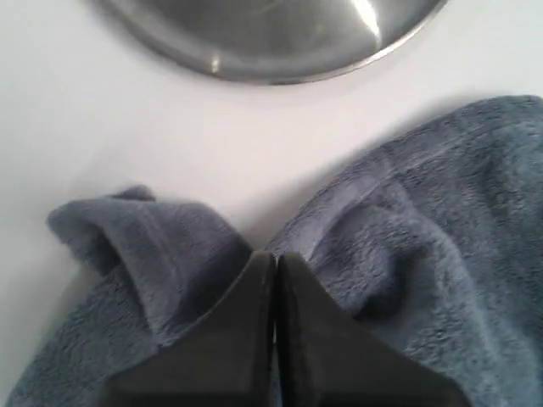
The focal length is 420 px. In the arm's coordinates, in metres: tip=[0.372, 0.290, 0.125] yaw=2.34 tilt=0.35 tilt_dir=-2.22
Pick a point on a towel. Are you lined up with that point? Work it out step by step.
Towel: pixel (425, 229)
Where the gripper would land: (281, 240)
Error right in the image ≈ 0.072 m
Error up in the image ≈ 0.014 m
Image right, in the arm's axes = (cos(yaw), sin(yaw)) = (cos(2.34), sin(2.34)) = (-0.696, 0.718)
Image up, in the arm's axes = (-sin(yaw), cos(yaw)) = (-0.718, -0.696)
Move = error right * image right + error up * image up = 0.072 * (-0.696, 0.718) + 0.014 * (-0.718, -0.696) = (-0.060, 0.042) m
Target = tip + move = (0.372, 0.290) + (-0.060, 0.042) = (0.312, 0.332) m
Distance to move = sqrt((-0.060)^2 + 0.042^2) = 0.073 m
Lined up (within 0.02 m)? 0.073 >= 0.02, so no
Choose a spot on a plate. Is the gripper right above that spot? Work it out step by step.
Plate: pixel (271, 33)
Where the gripper would land: (281, 240)
Error right in the image ≈ -0.008 m
Error up in the image ≈ 0.128 m
Image right, in the arm's axes = (cos(yaw), sin(yaw)) = (cos(2.34), sin(2.34)) = (-0.696, 0.718)
Image up, in the arm's axes = (-sin(yaw), cos(yaw)) = (-0.718, -0.696)
Move = error right * image right + error up * image up = -0.008 * (-0.696, 0.718) + 0.128 * (-0.718, -0.696) = (-0.086, -0.095) m
Target = tip + move = (0.372, 0.290) + (-0.086, -0.095) = (0.286, 0.195) m
Distance to move = sqrt((-0.086)^2 + (-0.095)^2) = 0.128 m
Lined up (within 0.02 m)? 0.128 >= 0.02, so no
